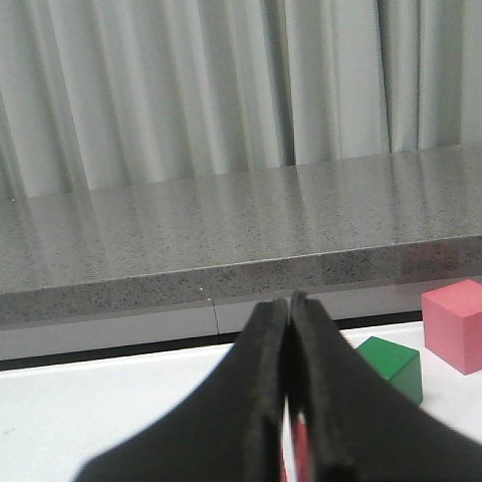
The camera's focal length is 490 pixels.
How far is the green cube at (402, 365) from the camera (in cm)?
41.1
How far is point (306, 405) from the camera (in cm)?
8.3
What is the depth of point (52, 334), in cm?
57.8
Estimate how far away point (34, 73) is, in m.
1.146
